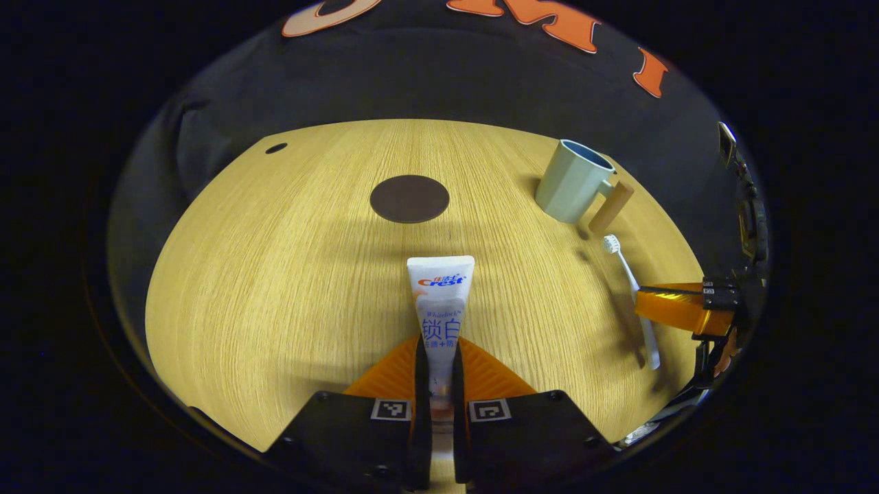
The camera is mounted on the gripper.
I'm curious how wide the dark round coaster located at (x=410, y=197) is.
About 9.5 centimetres.

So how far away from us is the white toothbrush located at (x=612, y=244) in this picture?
About 18.2 centimetres.

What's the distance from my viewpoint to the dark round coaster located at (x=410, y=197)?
About 25.3 centimetres.

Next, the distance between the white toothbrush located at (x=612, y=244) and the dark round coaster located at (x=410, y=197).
About 23.8 centimetres.

